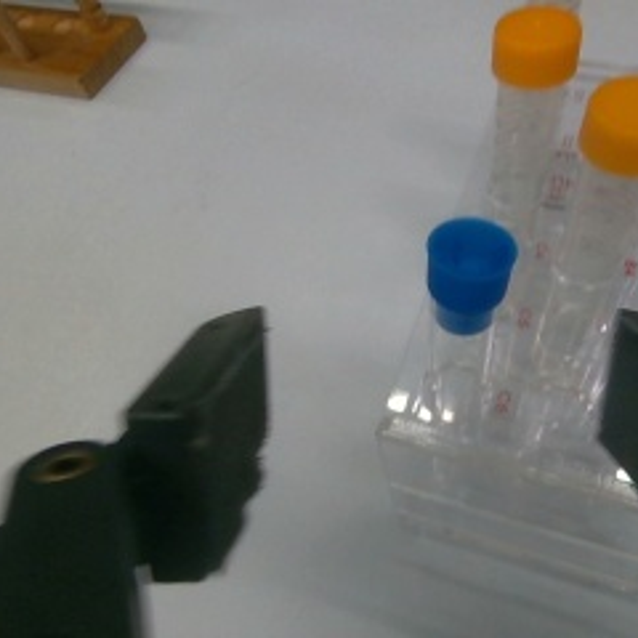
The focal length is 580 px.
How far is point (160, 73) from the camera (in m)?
0.356
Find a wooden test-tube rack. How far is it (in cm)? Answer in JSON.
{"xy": [41, 49], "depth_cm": 35.6}
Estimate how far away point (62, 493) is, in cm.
6.1
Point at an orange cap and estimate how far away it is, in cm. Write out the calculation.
Pixel: (538, 33)
Opposite edges: (493, 47), (578, 47)
Apparent size = 578 − 493 = 85 px
Actual size ≈ 2.0 cm
Depth = focal length × actual size / apparent size = 580 × 2.0 / 85 = 13.6 cm
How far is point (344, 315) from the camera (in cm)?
24.4
